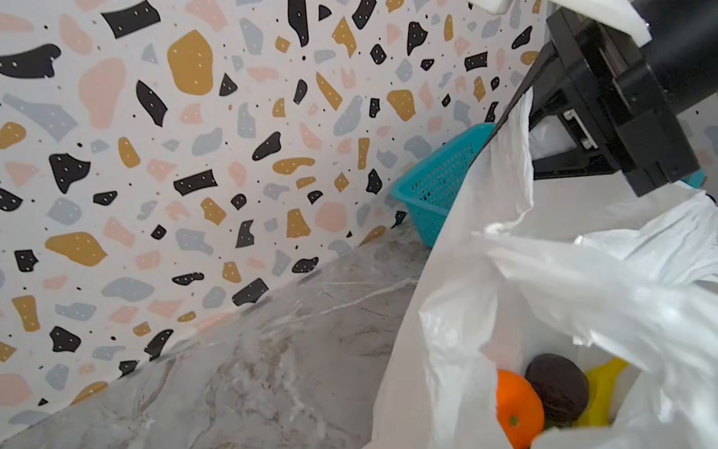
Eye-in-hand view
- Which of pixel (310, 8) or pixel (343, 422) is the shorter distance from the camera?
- Pixel (343, 422)
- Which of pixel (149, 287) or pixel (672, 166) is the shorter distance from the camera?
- Pixel (672, 166)
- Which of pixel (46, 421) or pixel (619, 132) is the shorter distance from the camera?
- Pixel (619, 132)
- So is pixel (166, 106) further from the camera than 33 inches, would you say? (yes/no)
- No
